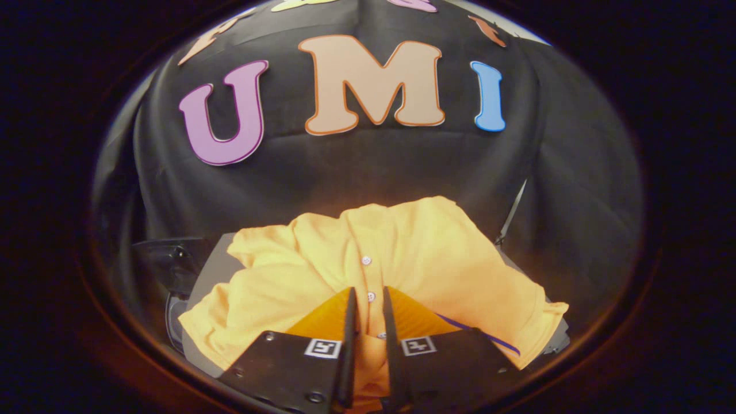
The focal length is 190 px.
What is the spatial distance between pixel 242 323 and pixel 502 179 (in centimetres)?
77.7

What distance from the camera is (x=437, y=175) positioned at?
499 mm

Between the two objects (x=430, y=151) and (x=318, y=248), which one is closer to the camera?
(x=318, y=248)

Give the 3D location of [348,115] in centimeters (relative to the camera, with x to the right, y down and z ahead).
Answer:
(-5.5, -24.8, 35.5)

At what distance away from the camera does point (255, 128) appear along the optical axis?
328 millimetres

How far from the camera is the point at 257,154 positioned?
1.219 feet

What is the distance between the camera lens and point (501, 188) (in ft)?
1.951

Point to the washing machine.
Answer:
(210, 267)

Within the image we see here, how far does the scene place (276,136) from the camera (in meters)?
0.355

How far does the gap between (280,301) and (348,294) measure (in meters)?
0.054

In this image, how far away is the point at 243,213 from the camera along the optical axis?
0.461m

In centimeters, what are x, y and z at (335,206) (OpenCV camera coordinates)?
(-10.3, -2.5, 50.7)

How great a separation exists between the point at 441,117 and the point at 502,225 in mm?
696

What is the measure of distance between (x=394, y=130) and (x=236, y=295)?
0.448 metres

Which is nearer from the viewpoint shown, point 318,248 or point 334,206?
point 318,248

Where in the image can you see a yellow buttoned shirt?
[426, 252]

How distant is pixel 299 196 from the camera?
467 millimetres

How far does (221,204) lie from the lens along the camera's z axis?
42.3cm

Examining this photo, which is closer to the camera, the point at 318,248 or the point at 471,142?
the point at 318,248
